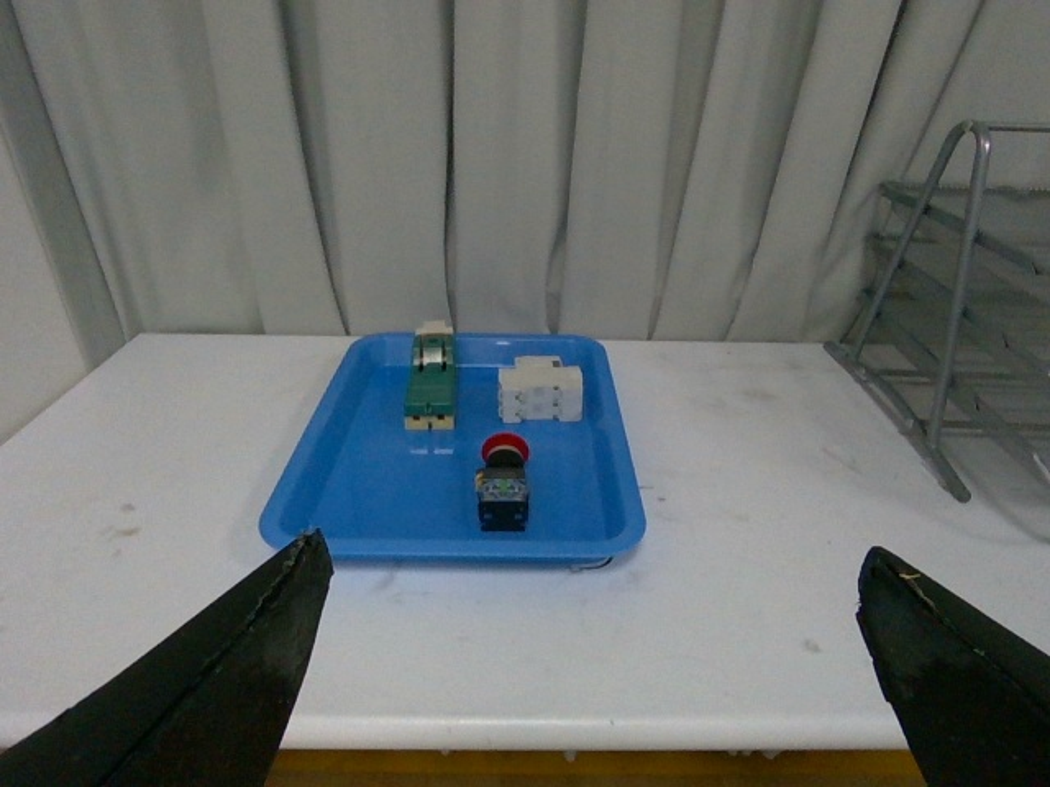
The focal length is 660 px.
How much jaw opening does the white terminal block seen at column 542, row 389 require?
0.07 m
